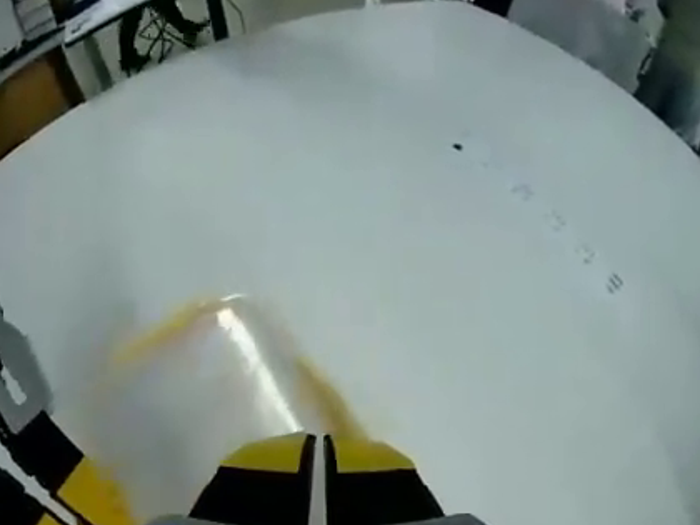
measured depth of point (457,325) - 23.9 cm.
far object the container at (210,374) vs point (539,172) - Point (539,172).
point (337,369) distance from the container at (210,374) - 8.5 cm.
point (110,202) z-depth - 30.5 cm.
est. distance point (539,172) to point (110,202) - 45.8 cm.
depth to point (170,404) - 20.0 cm.
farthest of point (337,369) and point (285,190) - Point (285,190).
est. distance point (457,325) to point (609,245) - 20.4 cm.
